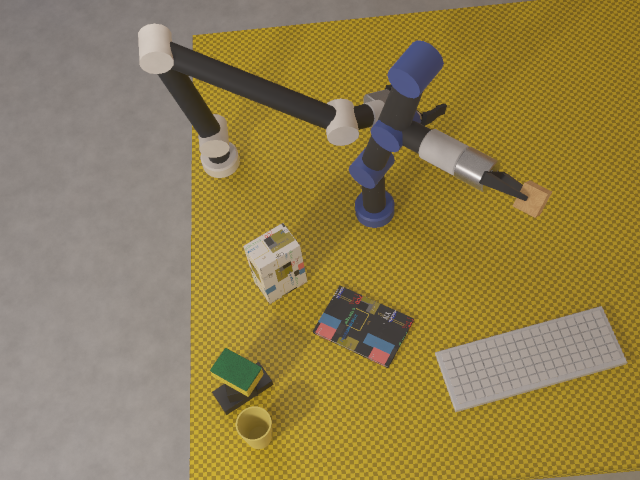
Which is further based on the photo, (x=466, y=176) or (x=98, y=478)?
(x=98, y=478)

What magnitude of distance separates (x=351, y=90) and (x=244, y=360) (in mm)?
769

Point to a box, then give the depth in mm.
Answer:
(276, 263), 2025 mm

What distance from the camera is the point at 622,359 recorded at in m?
2.002

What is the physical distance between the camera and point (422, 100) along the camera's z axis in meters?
2.377

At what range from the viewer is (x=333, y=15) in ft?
11.285

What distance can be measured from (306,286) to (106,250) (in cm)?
108.8

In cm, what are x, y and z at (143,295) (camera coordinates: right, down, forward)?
(-52.1, 16.4, 296.2)

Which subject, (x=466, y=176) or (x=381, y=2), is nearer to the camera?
(x=466, y=176)

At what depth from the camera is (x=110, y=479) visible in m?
2.693

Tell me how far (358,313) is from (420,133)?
0.446 meters

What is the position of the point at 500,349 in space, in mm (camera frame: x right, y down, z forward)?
(365, 222, 2031)

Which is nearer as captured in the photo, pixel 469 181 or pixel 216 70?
pixel 469 181

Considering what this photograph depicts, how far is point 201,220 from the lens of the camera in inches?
89.10

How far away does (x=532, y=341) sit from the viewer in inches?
80.08

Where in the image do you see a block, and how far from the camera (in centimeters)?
[533,199], 175.3 centimeters

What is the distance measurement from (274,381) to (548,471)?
568 mm

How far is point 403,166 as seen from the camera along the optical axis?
7.512 ft

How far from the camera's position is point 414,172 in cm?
227.9
